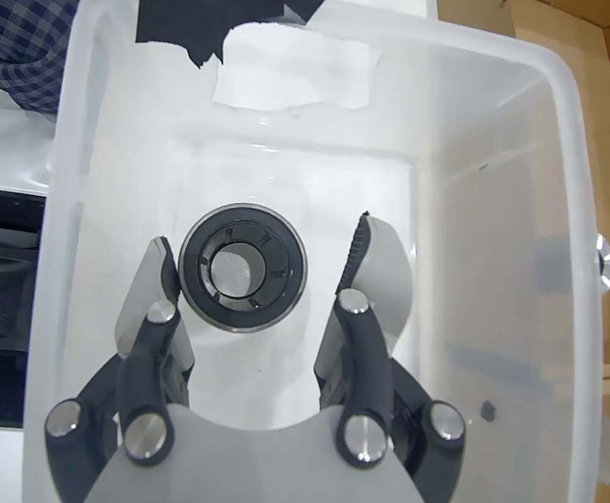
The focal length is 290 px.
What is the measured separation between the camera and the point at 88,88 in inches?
3.15

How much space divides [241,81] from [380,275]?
0.16m

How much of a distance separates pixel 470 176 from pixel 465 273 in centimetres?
5.6

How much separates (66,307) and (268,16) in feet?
0.39

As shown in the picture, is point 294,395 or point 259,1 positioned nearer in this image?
point 259,1

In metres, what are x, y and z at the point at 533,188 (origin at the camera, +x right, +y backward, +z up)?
(0.102, -0.136, 0.028)

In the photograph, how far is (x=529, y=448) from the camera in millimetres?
132

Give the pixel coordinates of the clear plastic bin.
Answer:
(497, 181)

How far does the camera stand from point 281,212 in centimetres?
18.9

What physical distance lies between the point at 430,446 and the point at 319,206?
5.86 inches

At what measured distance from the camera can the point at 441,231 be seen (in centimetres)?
19.6

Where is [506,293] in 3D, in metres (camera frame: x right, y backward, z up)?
(0.096, -0.149, -0.020)

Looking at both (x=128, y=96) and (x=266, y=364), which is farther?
(x=266, y=364)

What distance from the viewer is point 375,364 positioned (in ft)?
0.25

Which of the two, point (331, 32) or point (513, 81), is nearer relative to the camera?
point (331, 32)

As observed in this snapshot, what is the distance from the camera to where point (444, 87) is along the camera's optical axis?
0.14 meters

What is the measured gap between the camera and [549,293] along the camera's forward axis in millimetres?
129

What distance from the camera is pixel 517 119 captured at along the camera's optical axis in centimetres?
14.2

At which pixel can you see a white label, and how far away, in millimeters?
(290, 72), 188 millimeters
